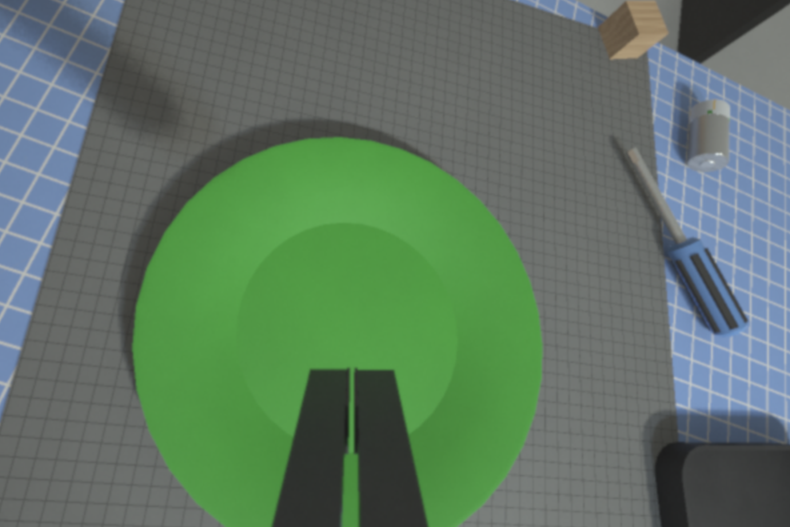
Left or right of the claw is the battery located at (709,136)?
Right!
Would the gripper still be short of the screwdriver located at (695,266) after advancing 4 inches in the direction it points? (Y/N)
Y
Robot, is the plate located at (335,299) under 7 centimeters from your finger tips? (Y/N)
N
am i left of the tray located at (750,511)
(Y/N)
Y
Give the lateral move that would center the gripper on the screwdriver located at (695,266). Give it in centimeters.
Looks like 23.6 centimeters to the right.
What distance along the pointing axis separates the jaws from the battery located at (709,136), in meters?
It's 0.240 meters.
